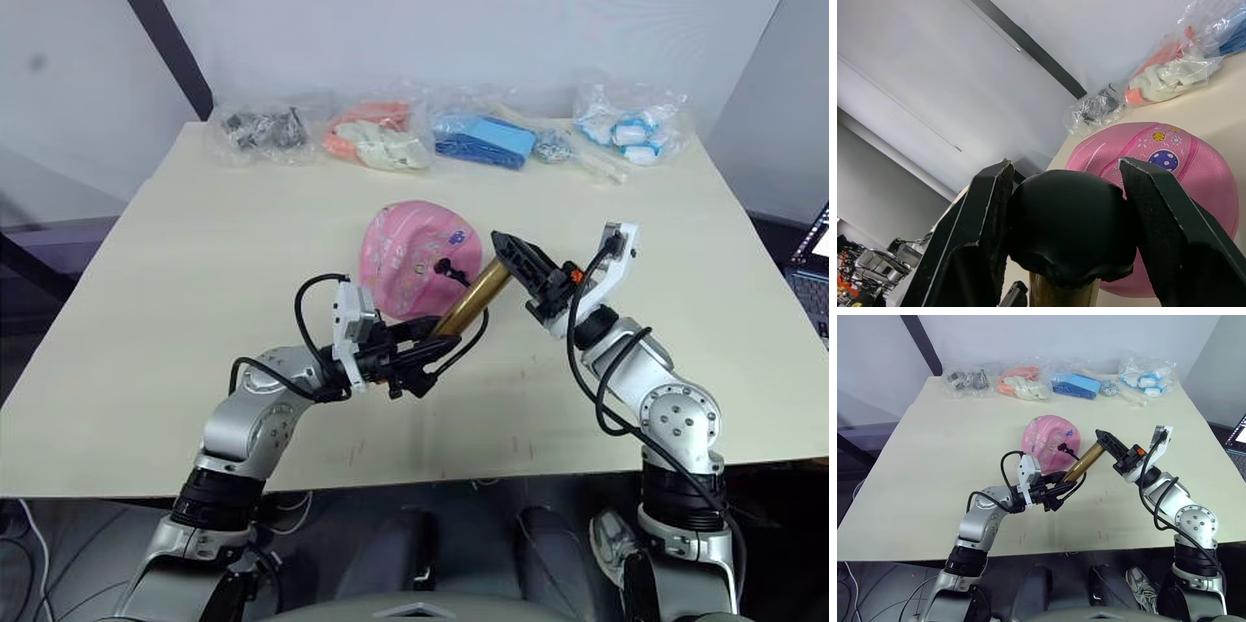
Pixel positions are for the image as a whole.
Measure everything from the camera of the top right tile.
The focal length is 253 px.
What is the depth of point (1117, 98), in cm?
66.5
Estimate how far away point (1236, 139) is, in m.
0.318
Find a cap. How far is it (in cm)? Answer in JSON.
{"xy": [1066, 225], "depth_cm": 7.1}
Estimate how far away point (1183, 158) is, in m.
0.217
